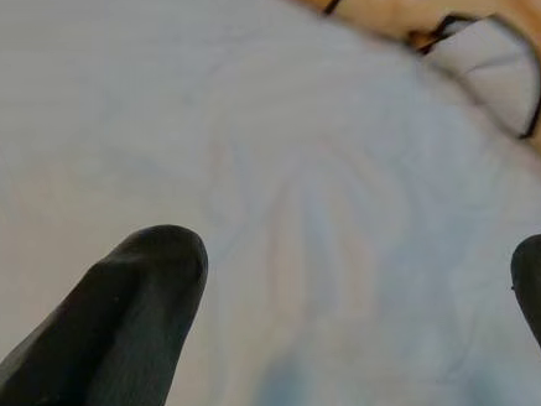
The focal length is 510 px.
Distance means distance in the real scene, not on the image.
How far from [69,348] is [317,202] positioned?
19.1cm

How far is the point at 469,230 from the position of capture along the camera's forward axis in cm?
23.9

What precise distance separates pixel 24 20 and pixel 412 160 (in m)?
0.258

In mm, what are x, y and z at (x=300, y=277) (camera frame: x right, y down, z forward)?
(13, 34, 224)

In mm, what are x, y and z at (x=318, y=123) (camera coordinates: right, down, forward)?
(27, -44, 280)

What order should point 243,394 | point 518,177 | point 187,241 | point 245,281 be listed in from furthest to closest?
point 518,177
point 245,281
point 243,394
point 187,241

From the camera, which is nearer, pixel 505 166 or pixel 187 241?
pixel 187 241

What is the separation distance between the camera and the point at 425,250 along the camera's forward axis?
23.3 centimetres

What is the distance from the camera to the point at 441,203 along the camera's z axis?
0.248 meters

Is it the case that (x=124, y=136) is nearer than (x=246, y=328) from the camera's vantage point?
No

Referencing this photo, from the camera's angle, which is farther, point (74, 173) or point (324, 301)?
point (74, 173)

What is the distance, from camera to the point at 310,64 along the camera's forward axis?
0.308 metres

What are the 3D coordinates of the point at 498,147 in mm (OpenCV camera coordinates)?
(126, -30, 267)

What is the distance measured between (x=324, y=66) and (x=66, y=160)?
0.155 m

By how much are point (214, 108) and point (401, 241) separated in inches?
5.06

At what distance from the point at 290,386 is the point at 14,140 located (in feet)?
0.620

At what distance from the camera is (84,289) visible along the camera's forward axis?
7.7 cm

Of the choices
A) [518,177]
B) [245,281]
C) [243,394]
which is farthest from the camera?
[518,177]

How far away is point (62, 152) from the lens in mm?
267

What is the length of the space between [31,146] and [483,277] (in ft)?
0.766

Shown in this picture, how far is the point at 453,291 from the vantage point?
0.725 feet

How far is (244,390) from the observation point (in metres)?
0.197

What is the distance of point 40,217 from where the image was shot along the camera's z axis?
0.801 ft
